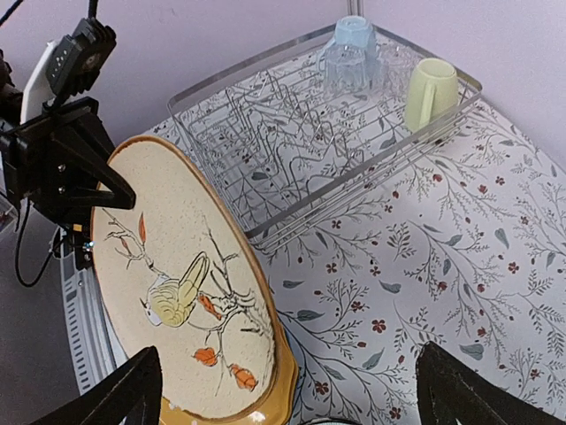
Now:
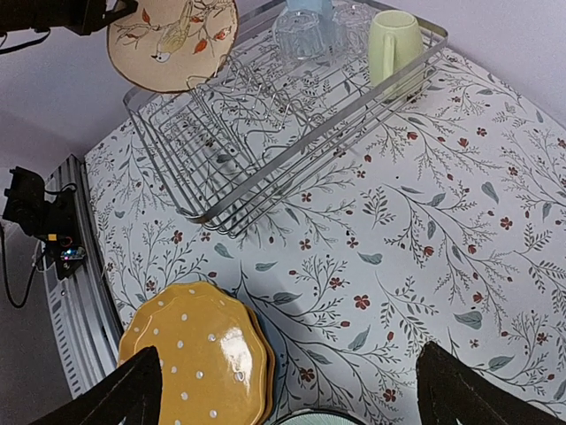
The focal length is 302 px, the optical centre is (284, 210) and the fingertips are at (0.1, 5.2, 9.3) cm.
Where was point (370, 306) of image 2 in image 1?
[386, 331]
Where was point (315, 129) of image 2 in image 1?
[356, 167]
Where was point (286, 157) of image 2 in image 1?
[327, 189]
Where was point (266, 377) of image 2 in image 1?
[291, 386]
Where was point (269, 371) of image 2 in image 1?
[293, 381]
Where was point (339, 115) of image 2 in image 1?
[379, 156]
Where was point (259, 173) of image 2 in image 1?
[300, 200]
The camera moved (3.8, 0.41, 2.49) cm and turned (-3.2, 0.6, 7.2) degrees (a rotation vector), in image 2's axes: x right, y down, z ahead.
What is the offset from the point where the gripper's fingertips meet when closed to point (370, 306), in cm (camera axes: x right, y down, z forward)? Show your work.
In image 1: (386, 331)
Lens distortion: too large to triangulate
Depth ≈ 29.7 cm
Right of the camera ≈ 9.1 cm
Down from the camera ≈ 10.0 cm
Offset = (right, down, depth) − fingertips = (9.1, 10.0, 29.7) − (0.1, 5.2, 9.3) = (9.0, 4.8, 20.4) cm
Would the fingertips close on that exact spot? no
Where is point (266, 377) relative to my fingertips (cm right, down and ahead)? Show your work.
In image 1: (291, 386)
Lens distortion: too large to triangulate
Depth ≈ 23.5 cm
Right of the camera ≈ -1.5 cm
Down from the camera ≈ 14.5 cm
Offset = (right, down, depth) − fingertips = (-1.5, 14.5, 23.5) − (0.1, 5.2, 9.3) = (-1.6, 9.3, 14.2) cm
Would the fingertips close on that exact spot? no
